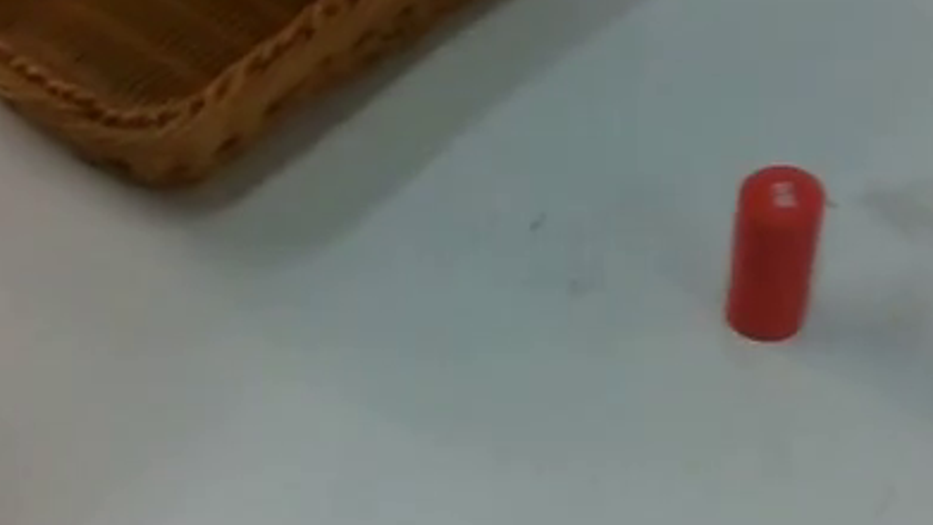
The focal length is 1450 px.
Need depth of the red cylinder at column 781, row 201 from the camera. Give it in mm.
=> 472 millimetres, roughly.
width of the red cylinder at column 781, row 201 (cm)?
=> It measures about 2.6 centimetres.
